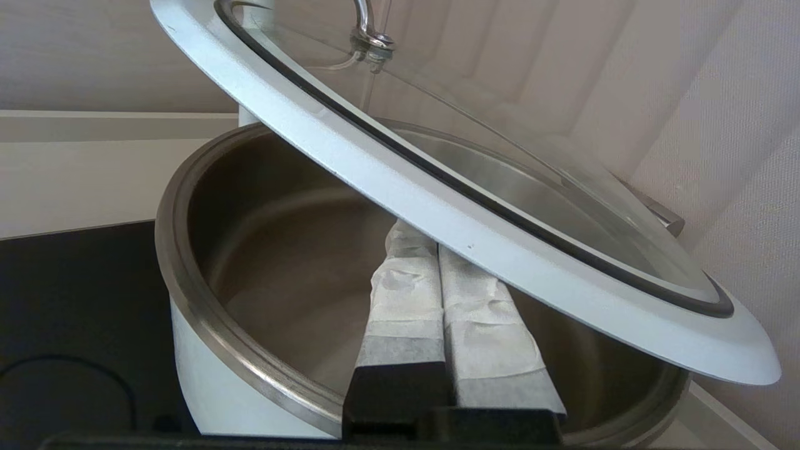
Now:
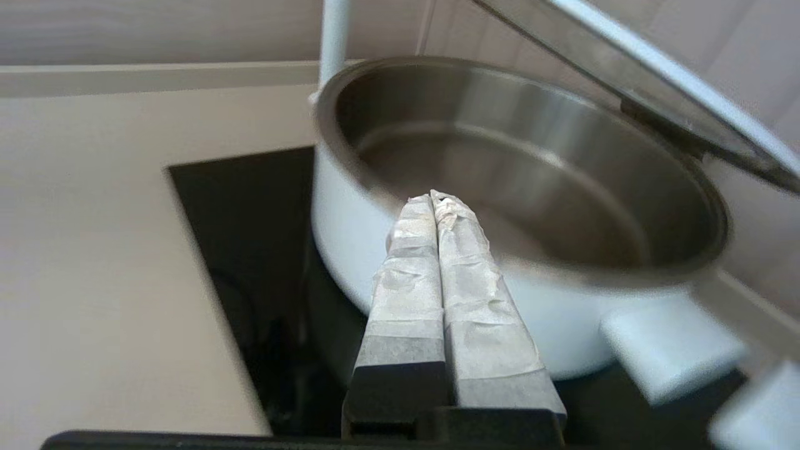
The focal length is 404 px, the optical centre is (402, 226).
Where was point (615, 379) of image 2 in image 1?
out of view
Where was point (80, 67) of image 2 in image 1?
out of view
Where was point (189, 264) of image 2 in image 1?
out of view
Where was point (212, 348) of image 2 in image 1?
out of view
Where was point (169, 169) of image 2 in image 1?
out of view
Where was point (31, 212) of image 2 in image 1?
out of view
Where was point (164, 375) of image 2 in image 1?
out of view
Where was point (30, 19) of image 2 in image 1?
out of view
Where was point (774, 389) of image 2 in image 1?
out of view
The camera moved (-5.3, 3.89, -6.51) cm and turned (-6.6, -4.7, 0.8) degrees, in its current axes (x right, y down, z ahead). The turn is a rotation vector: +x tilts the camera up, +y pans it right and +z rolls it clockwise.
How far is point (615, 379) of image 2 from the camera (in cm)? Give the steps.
Match in image 1: out of view, so can't triangulate
Depth by eye: about 29.1 cm
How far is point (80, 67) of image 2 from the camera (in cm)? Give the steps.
Match in image 1: out of view, so can't triangulate
Depth by eye: about 44.4 cm
